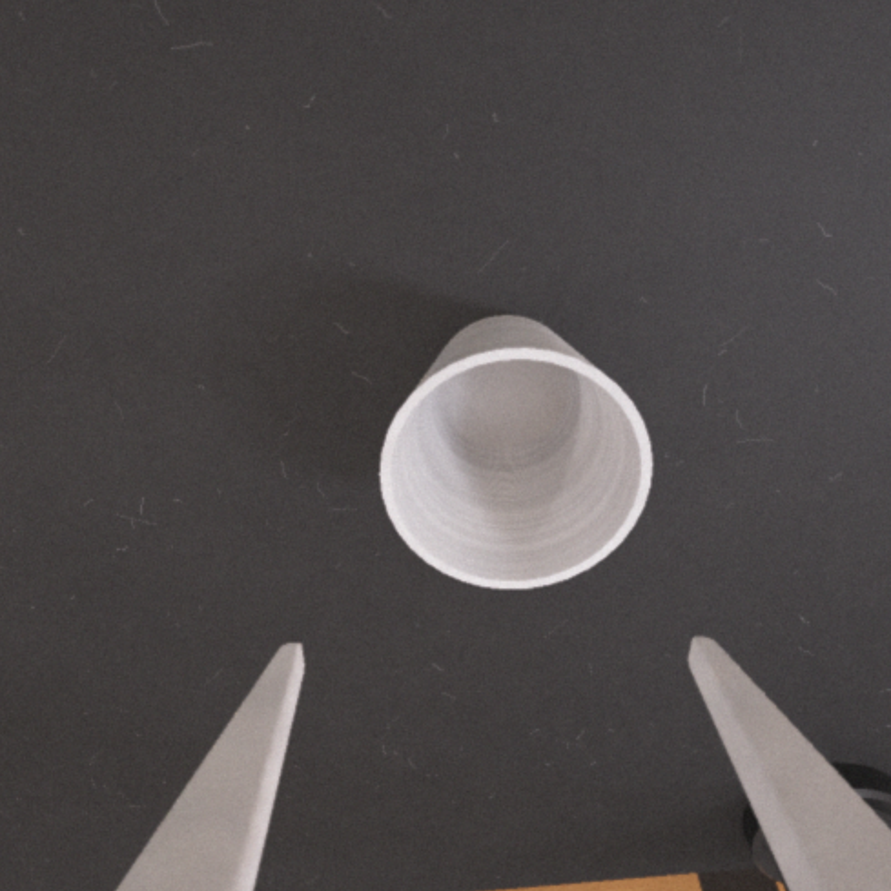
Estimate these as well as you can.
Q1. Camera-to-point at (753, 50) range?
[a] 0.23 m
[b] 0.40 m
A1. a

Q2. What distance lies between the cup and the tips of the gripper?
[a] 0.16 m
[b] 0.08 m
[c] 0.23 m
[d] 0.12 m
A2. a

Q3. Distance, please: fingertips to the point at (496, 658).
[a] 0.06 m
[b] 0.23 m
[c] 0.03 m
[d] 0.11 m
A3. b

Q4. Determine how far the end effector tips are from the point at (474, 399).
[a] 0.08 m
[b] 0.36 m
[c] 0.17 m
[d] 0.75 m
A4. c

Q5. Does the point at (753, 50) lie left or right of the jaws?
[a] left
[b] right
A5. b

